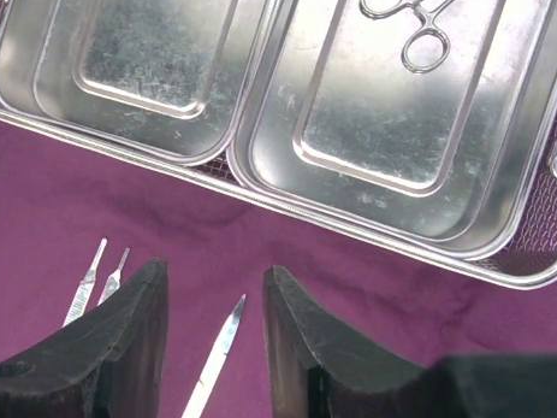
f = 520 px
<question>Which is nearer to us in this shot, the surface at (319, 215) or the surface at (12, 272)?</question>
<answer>the surface at (319, 215)</answer>
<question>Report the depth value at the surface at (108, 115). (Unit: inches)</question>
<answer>13.3 inches</answer>
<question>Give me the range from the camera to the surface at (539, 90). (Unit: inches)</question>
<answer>12.6 inches</answer>
